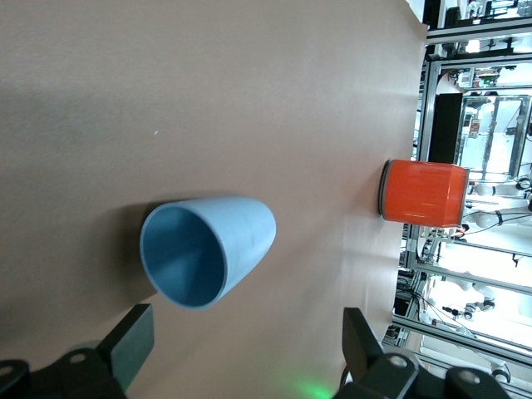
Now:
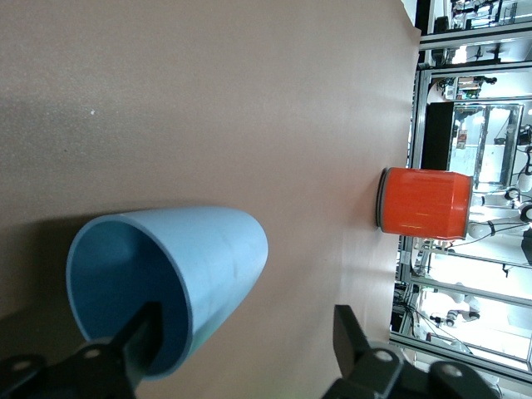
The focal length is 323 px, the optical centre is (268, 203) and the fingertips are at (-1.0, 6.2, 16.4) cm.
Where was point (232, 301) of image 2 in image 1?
[249, 264]
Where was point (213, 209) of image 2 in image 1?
[236, 198]
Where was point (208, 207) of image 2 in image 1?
[232, 197]
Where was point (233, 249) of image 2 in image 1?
[252, 227]
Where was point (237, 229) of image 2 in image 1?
[253, 213]
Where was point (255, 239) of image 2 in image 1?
[267, 221]
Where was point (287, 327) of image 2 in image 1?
[291, 297]
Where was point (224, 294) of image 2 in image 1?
[244, 257]
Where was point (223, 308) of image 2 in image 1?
[243, 267]
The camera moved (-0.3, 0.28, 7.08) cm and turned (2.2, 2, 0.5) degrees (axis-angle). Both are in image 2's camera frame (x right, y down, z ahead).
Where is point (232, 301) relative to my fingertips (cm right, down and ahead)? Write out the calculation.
In image 1: (249, 264)
Lens distortion: small
With the camera's turn undone = (249, 264) rotated by (-2.2, -2, -0.5) degrees = (238, 277)
Shift in y = 277 - 301 = -24 px
Pixels from centre = 277 - 203 = 74 px
Depth = (focal length * move down - pixels from centre * move ahead) / shift = (323 * 0.28 - 74 * 7.08) / (-24) = (90.44 - 523.92) / (-24) = -433.48 / (-24) = 18.1 cm
Right of the camera = (x - centre x) * depth / focal length = (232 - 268) * 18.1 / 323 = -2.0 cm
Down from the camera = (y - centre y) * depth / focal length = (301 - 203) * 18.1 / 323 = 5.5 cm
Offset = (right, down, depth) - fingertips = (-2.0, 5.5, 18.1) - (-1.0, 6.2, 16.4) = (-1.0, -0.7, 1.7) cm
Would the fingertips close on that exact spot? no
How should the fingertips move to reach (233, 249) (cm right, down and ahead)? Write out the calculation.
In image 1: (252, 227)
Lens distortion: small
With the camera's turn undone = (252, 227) rotated by (-2.2, -2, -0.5) degrees = (241, 240)
Shift in y = 240 - 249 = -9 px, too small to triangulate
Depth by eye ~ 17.6 cm
Right of the camera = (x - centre x) * depth / focal length = (233 - 268) * 17.6 / 323 = -1.9 cm
Down from the camera = (y - centre y) * depth / focal length = (249 - 203) * 17.6 / 323 = 2.5 cm
Offset = (right, down, depth) - fingertips = (-1.9, 2.5, 17.6) - (-1.0, 6.2, 16.4) = (-0.9, -3.7, 1.2) cm
Would the fingertips close on that exact spot? no
